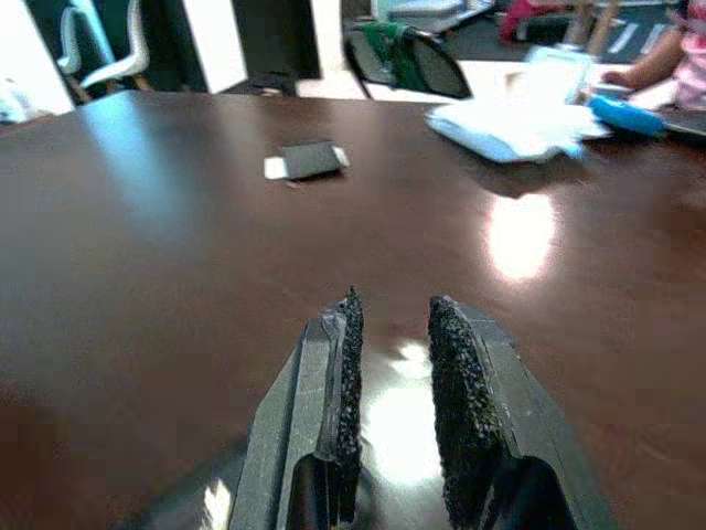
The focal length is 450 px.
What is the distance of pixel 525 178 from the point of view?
43.4cm

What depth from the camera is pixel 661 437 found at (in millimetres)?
183

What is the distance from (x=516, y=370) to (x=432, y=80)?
1070 mm

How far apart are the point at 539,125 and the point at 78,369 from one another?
0.432 metres

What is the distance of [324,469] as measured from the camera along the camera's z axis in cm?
6.9

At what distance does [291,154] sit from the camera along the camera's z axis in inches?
20.06

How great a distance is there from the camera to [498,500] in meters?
0.070

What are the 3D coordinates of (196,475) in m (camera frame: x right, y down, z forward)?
(-0.067, 0.093, 0.191)

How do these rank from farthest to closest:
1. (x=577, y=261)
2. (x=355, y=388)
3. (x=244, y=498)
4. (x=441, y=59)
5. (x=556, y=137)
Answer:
(x=441, y=59), (x=556, y=137), (x=577, y=261), (x=355, y=388), (x=244, y=498)

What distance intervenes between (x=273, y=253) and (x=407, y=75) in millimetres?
876

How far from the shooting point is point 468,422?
0.239 feet

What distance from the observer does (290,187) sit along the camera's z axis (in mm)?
473

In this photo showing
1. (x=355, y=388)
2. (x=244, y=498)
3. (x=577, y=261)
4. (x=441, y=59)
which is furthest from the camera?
(x=441, y=59)

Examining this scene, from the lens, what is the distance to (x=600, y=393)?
8.11 inches

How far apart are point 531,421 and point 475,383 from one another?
1.0cm

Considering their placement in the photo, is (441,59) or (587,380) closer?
(587,380)

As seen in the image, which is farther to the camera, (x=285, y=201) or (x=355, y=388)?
(x=285, y=201)

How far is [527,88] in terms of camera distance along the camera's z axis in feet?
1.637

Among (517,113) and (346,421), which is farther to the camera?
(517,113)

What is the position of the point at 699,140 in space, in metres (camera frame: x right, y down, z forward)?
(0.333, -0.113, 0.426)

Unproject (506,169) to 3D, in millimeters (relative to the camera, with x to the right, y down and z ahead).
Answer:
(159, -92, 460)

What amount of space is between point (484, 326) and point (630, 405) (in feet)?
0.513

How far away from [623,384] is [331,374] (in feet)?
0.614
